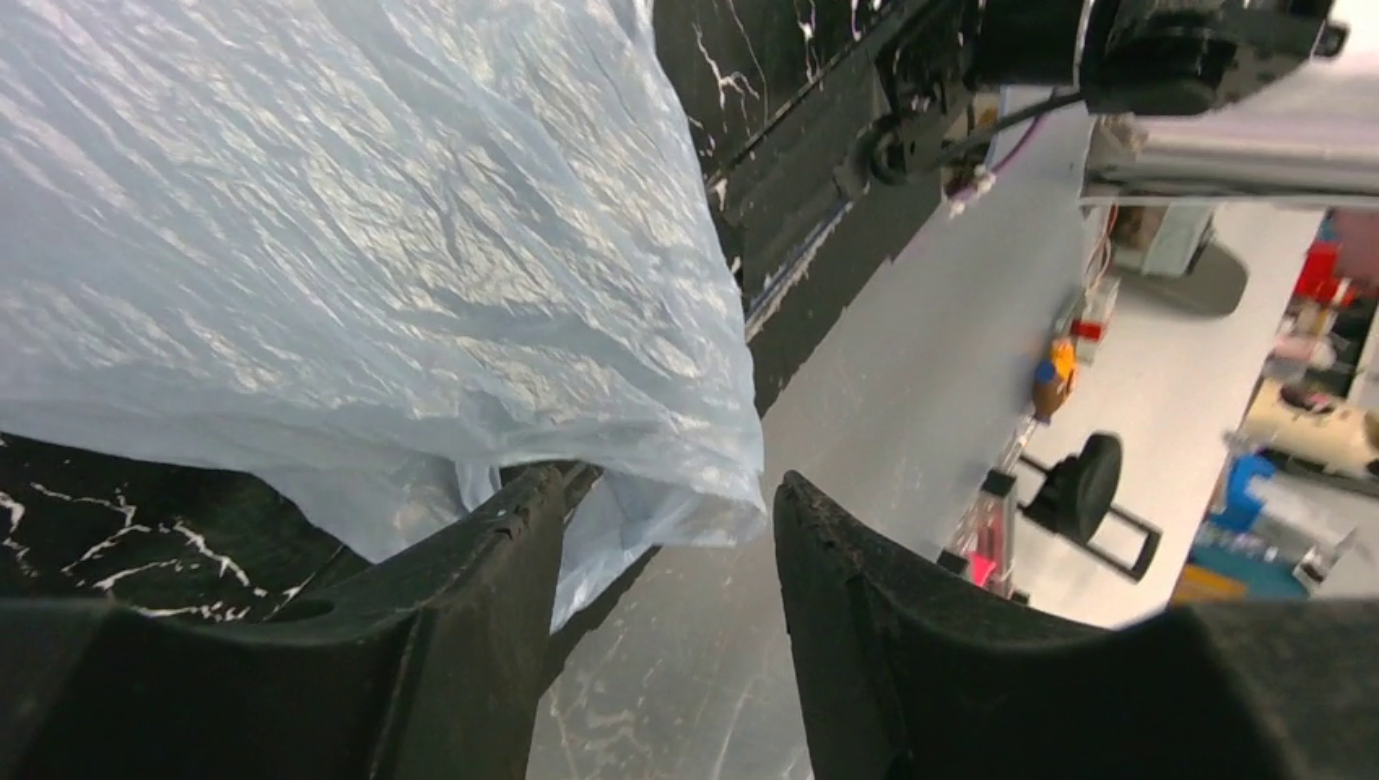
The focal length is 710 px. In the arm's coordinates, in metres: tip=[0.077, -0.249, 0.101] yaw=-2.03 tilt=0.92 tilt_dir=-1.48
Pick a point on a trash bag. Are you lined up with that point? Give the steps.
Trash bag: pixel (371, 288)
Spot straight below the gripper: (487, 393)
Error right in the image: about -0.018 m
Error up in the image: about 0.029 m
Image right, in the arm's axes = (cos(yaw), sin(yaw)) = (cos(-2.03), sin(-2.03)) = (-0.443, -0.896)
Image up, in the arm's axes = (-sin(yaw), cos(yaw)) = (0.896, -0.443)
Move = error right * image right + error up * image up = -0.018 * (-0.443, -0.896) + 0.029 * (0.896, -0.443) = (0.034, 0.003) m
New position = tip + move = (0.077, -0.249) + (0.034, 0.003) = (0.111, -0.246) m
Distance to move = sqrt(0.034^2 + 0.003^2) = 0.034 m
Lined up (within 0.02 m)? 0.034 >= 0.02, so no
